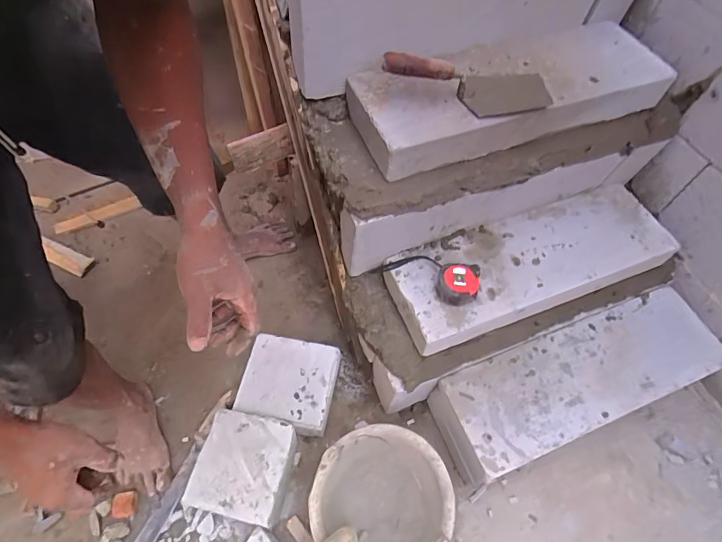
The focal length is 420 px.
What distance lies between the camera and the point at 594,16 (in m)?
0.925

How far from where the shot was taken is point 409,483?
835 millimetres

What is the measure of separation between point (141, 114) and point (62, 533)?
2.910ft

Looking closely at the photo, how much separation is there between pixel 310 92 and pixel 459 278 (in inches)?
17.34

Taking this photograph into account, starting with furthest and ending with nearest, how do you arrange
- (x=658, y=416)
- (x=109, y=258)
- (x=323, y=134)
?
1. (x=109, y=258)
2. (x=658, y=416)
3. (x=323, y=134)

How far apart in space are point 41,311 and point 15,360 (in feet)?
0.239

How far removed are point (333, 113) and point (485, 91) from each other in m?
0.289

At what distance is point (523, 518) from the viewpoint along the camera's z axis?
89.2 cm

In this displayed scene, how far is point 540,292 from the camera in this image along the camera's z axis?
842 mm

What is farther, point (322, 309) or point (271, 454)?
point (322, 309)

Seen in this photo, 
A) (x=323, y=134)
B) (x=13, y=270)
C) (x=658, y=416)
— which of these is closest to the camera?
(x=13, y=270)

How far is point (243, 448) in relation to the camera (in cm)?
85.1

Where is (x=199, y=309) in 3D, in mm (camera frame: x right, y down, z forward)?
(-174, 41, 446)

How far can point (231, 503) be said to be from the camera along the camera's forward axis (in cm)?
80.0

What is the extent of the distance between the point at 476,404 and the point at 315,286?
54.0 cm

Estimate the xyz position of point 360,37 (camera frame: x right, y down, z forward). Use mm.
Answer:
(-1, -396, 707)

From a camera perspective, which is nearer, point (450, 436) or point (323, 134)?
point (323, 134)

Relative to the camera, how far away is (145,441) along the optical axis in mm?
912

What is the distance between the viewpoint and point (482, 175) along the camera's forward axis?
774 millimetres

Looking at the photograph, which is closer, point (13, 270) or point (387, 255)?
point (13, 270)

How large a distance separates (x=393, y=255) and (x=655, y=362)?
0.622 meters

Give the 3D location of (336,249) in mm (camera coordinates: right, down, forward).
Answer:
(-53, -46, 892)

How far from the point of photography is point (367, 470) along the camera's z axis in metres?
0.842
